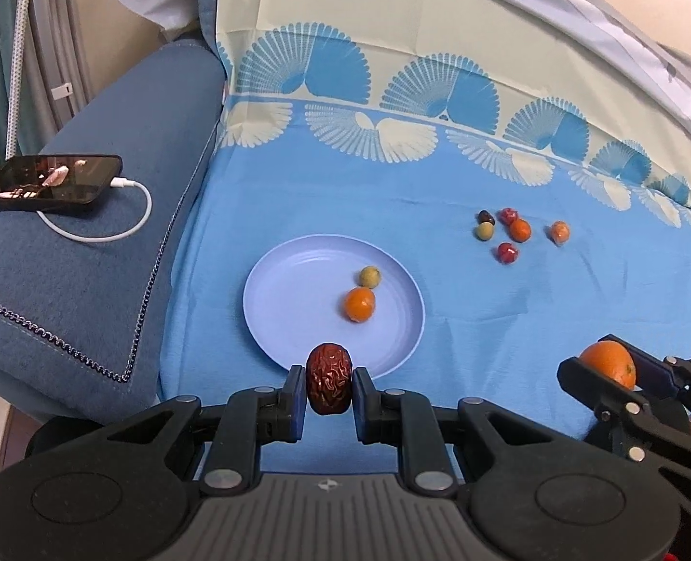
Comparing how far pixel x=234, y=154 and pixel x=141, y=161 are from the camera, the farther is pixel x=234, y=154.
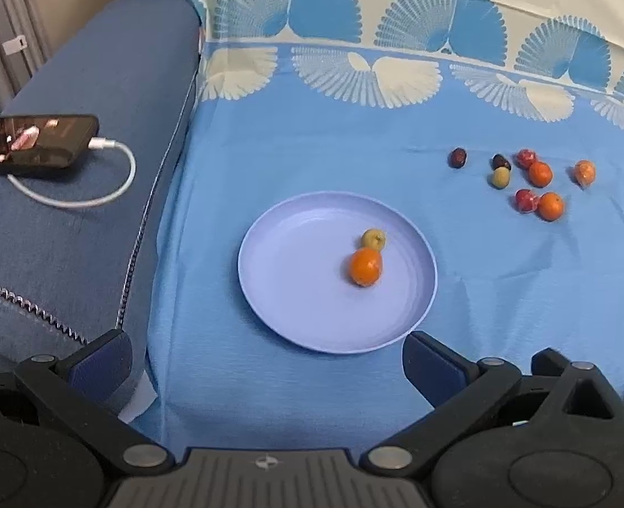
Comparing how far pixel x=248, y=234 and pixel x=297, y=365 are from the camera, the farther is pixel x=248, y=234.
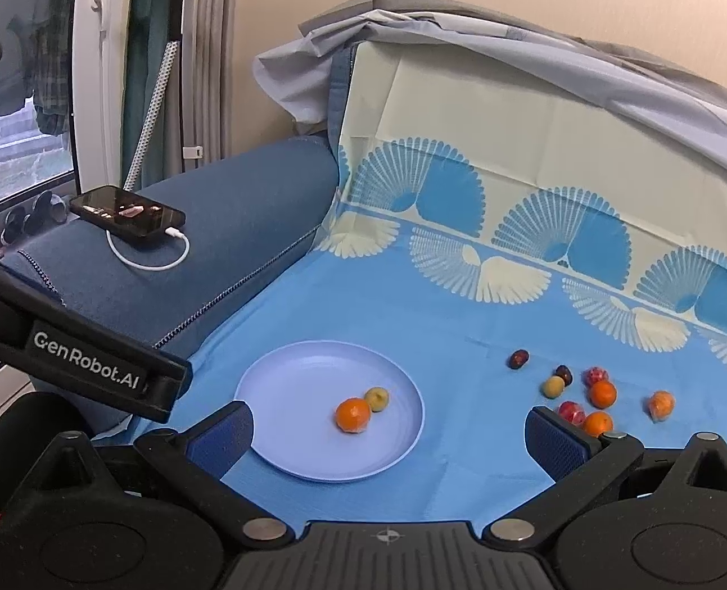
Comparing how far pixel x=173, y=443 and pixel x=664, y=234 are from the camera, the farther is pixel x=664, y=234.
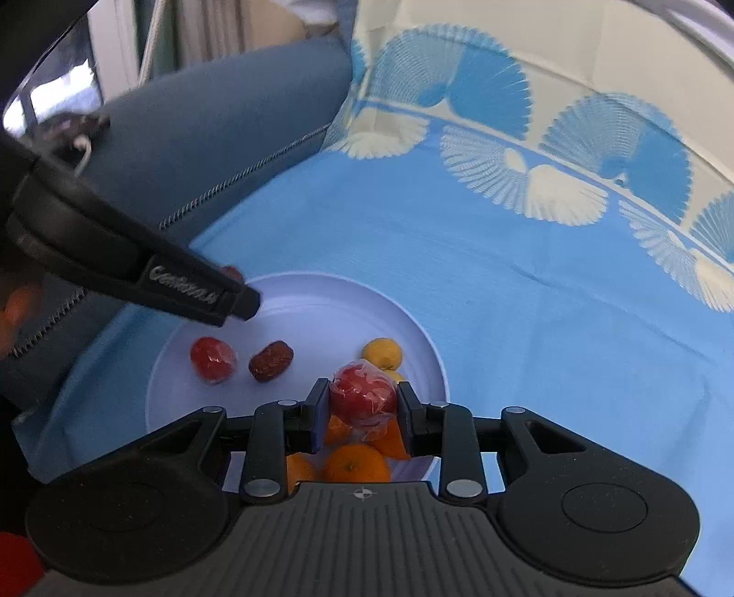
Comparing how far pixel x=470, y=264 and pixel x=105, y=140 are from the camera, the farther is pixel x=470, y=264.
